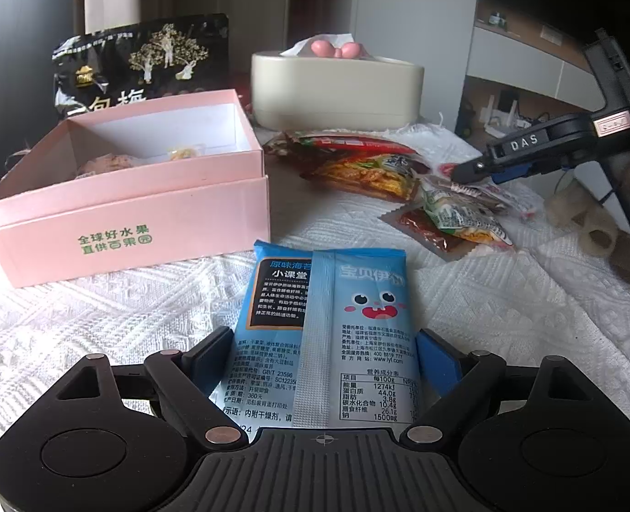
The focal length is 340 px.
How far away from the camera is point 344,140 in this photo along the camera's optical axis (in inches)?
12.92

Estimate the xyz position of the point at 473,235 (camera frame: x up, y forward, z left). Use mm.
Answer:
(15, 229, -115)

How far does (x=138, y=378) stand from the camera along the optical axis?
8.5 cm

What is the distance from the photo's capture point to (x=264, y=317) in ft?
0.472

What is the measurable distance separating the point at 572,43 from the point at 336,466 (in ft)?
6.619

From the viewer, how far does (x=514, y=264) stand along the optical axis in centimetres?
20.7

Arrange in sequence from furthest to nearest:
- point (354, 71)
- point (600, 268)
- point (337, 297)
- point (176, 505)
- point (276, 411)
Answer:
1. point (354, 71)
2. point (600, 268)
3. point (337, 297)
4. point (276, 411)
5. point (176, 505)

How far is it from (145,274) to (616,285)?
1.144 ft

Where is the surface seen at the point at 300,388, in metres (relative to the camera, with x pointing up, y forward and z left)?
(-0.049, 0.122, 0.006)

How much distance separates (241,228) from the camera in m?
0.207

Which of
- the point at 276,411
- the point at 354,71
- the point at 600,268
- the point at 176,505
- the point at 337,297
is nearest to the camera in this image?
the point at 176,505

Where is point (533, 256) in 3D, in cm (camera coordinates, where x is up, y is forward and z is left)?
(0.0, 22.1, -16.5)

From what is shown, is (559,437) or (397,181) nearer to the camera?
(559,437)

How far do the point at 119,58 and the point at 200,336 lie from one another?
0.367m

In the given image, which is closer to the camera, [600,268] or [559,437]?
[559,437]

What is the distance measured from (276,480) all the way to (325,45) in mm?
422

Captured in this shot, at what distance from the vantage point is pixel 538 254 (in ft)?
0.737

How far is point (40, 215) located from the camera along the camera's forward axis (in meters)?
0.155

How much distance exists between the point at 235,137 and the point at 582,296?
357mm

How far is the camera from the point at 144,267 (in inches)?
7.90

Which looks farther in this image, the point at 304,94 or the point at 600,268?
the point at 304,94

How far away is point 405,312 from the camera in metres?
0.149

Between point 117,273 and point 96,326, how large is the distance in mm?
54
